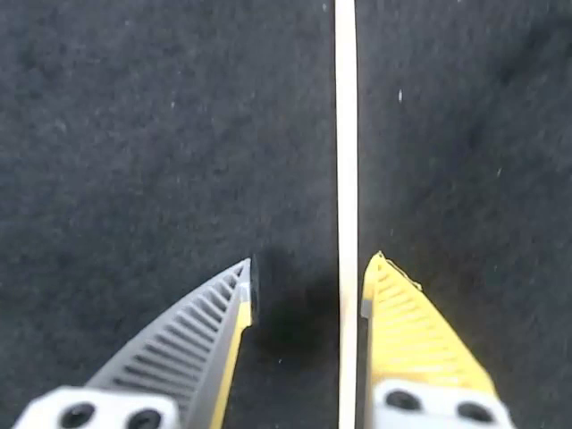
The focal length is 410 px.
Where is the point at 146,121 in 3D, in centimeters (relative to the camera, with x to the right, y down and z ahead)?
(-3.8, -2.6, 12.0)

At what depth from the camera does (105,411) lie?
0.07m

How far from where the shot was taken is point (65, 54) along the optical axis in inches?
4.47

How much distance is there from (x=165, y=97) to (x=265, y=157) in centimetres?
3.4

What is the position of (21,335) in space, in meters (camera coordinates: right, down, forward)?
(-0.083, 0.041, 0.134)

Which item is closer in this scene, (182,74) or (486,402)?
(486,402)

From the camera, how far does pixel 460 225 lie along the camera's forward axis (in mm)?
140

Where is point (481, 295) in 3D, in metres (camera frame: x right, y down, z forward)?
(0.075, 0.031, 0.149)

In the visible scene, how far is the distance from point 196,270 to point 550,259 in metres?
0.12

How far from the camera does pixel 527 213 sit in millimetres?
139

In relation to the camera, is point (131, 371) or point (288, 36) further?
point (288, 36)

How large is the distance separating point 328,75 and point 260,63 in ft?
0.07

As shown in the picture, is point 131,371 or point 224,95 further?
point 224,95

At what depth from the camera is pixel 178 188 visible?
12.7 centimetres

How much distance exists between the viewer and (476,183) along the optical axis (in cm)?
13.6

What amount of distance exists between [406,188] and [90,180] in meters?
0.10

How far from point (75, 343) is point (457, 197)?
136mm

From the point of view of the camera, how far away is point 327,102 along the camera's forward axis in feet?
0.40

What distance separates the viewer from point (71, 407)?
7.1 cm

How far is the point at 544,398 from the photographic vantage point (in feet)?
0.53

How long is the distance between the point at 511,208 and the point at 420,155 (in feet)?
0.12
